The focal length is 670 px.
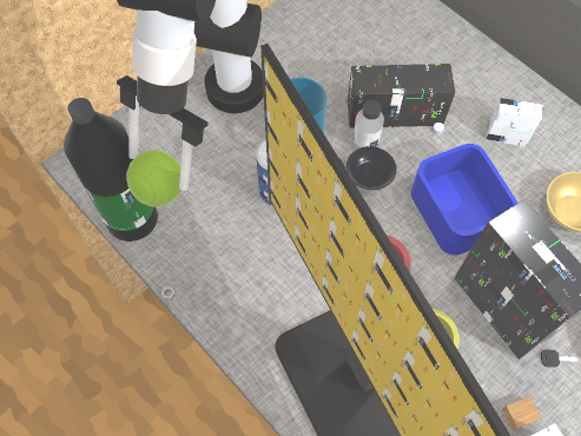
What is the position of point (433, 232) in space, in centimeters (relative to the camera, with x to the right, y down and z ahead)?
(23.7, 2.5, 111.3)

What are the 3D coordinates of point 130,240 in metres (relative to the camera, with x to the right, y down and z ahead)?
(-0.267, 0.038, 1.109)

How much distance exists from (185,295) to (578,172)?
2.244ft

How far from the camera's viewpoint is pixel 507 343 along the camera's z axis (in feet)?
3.37

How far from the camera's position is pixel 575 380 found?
100.7cm

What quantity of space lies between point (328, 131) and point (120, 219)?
1.333 ft

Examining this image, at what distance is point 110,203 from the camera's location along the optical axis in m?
0.99

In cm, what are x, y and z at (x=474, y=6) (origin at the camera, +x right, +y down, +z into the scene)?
(35.0, -40.2, 128.8)

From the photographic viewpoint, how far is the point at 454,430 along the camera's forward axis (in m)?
0.62

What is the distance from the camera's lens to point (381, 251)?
0.61m

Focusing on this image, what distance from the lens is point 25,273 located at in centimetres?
186.7

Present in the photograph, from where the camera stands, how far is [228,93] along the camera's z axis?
47.41 inches

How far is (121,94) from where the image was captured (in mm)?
854

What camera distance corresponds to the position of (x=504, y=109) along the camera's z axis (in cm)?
112.8

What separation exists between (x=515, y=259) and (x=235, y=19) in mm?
557
